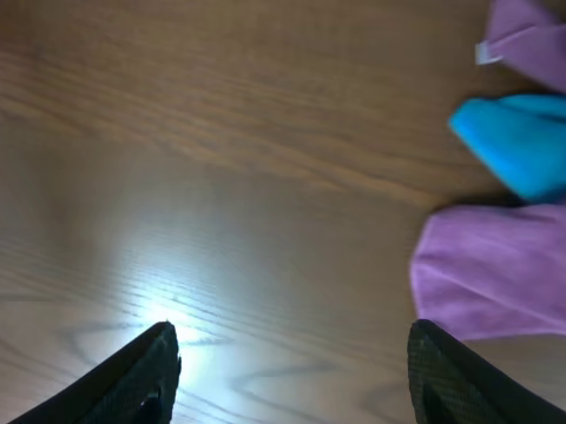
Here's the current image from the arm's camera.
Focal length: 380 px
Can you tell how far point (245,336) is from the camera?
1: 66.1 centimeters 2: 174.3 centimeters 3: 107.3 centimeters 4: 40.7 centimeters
4

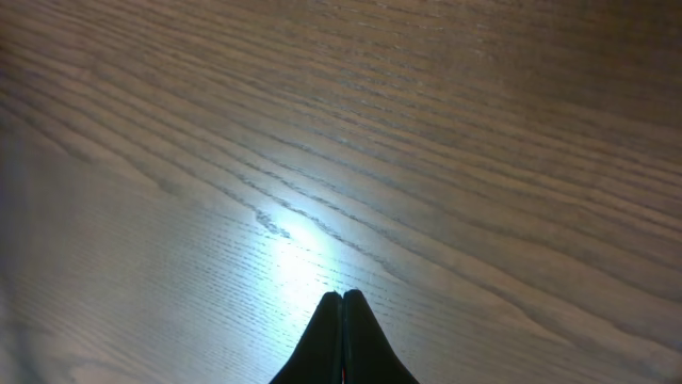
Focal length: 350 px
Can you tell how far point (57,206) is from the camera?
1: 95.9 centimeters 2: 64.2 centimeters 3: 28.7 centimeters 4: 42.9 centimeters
3

